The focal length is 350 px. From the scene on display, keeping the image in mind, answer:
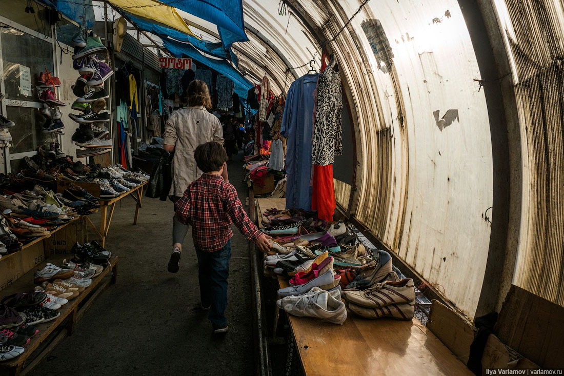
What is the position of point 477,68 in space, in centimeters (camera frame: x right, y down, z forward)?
(121, -74, 218)

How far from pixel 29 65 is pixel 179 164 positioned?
10.6 feet

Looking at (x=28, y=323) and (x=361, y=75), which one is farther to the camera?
(x=361, y=75)

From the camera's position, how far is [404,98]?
343 cm

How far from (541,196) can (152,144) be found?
36.6 ft

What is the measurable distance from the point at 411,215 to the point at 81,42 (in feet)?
17.1

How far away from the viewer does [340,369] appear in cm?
176

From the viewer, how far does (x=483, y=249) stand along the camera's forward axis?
7.32 ft

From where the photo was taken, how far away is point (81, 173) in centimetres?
555

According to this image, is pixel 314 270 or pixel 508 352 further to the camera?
pixel 314 270

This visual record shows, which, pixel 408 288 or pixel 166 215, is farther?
pixel 166 215

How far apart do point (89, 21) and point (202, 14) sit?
9.18ft

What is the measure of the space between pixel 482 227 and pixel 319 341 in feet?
4.14

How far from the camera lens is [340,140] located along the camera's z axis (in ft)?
14.2

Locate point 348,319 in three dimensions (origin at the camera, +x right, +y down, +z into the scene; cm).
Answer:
(43, 85, 229)

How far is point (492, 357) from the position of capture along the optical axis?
171cm

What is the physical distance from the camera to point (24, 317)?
2.56 metres

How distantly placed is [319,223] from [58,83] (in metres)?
4.76

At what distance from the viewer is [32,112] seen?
17.7ft

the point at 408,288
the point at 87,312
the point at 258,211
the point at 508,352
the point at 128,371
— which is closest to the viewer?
the point at 508,352

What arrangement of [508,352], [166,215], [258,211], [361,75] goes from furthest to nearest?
[166,215] → [258,211] → [361,75] → [508,352]

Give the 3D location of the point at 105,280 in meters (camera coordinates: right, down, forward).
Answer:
(-2.09, 1.10, 4.18)

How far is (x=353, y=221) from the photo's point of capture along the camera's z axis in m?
4.95
